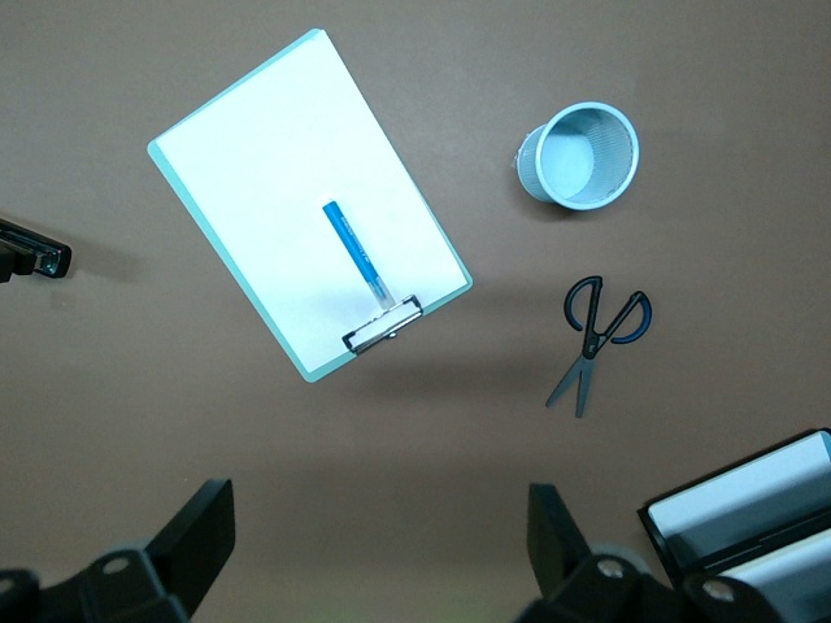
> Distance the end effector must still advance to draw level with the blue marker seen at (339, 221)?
380 mm.
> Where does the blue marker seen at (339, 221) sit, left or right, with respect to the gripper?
Left.
